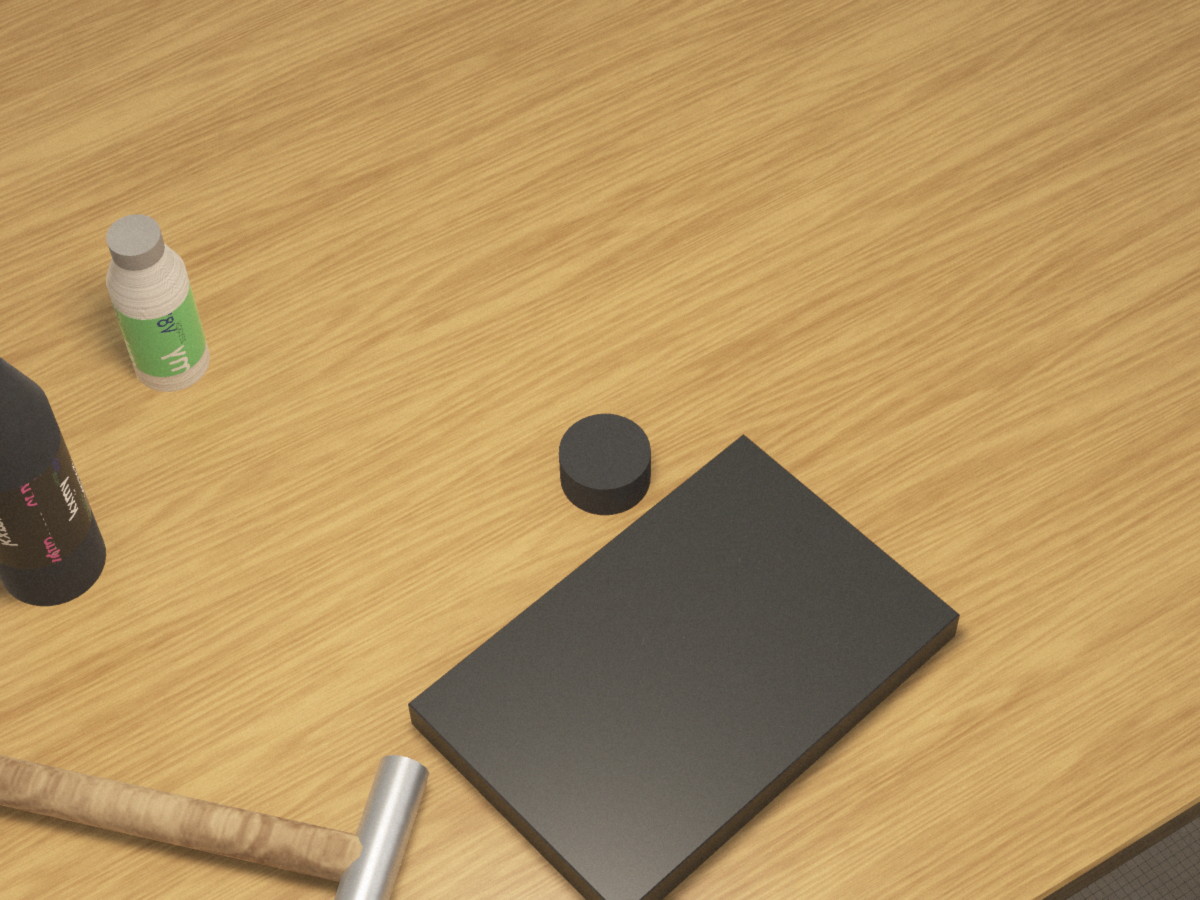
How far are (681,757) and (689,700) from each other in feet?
0.11

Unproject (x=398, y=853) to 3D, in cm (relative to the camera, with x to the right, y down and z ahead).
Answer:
(-10.2, 20.4, 108.2)

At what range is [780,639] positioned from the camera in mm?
1141

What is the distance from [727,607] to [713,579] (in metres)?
0.02

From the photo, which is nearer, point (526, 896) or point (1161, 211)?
point (526, 896)

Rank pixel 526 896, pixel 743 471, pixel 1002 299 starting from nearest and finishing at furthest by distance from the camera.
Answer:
pixel 526 896
pixel 743 471
pixel 1002 299

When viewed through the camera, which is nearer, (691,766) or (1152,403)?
(691,766)

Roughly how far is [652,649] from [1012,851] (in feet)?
0.70

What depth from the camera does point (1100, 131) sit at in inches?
54.16

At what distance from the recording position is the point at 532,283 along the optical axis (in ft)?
4.31

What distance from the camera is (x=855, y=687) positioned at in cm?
112.4

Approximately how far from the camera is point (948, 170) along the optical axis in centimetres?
135.9

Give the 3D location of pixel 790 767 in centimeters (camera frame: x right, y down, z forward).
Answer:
(9.8, 16.3, 110.1)

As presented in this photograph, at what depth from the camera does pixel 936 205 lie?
1.34m

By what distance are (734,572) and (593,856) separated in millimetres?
182

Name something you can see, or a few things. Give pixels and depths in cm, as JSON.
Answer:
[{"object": "cap", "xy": [605, 464], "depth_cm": 120.4}]

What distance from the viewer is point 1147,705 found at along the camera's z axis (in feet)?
3.75

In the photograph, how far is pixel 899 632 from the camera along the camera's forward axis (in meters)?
1.14
